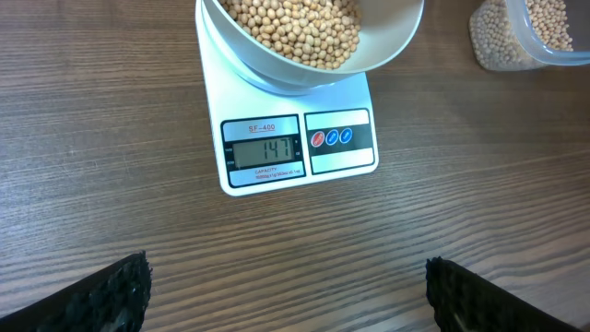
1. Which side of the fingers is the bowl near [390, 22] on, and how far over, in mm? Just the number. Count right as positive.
76
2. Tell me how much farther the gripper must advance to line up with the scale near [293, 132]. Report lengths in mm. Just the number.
178
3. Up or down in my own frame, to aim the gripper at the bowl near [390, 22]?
up
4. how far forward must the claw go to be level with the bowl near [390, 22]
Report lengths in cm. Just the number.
19.6
